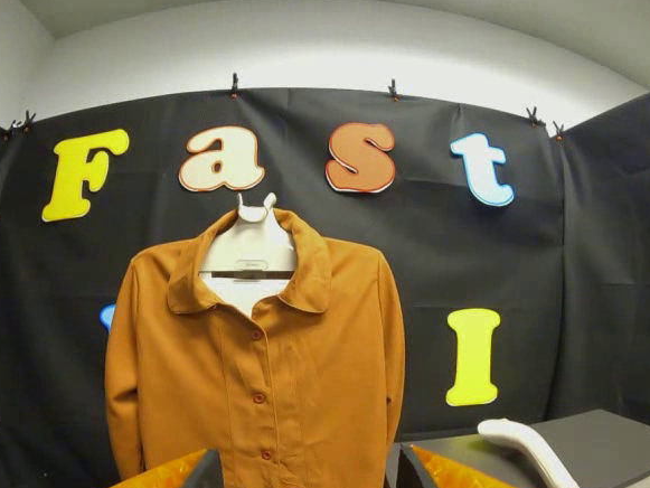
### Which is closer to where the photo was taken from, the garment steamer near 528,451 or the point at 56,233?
The garment steamer near 528,451

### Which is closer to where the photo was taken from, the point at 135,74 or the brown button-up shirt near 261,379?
The brown button-up shirt near 261,379

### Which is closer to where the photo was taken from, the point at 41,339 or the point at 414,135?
The point at 41,339

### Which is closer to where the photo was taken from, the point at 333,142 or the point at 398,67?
The point at 333,142

